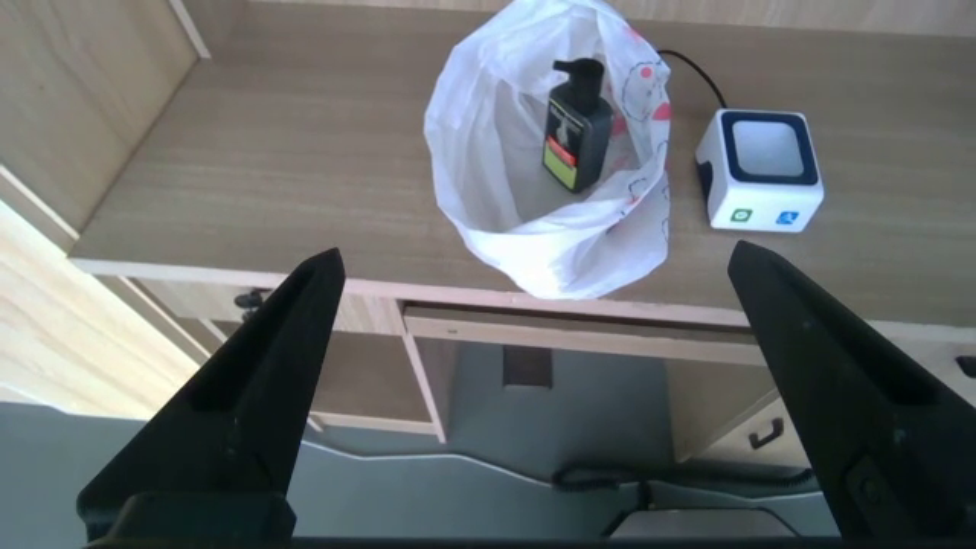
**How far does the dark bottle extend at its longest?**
0.132 m

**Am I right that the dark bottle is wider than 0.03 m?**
yep

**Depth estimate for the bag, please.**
0.418 m

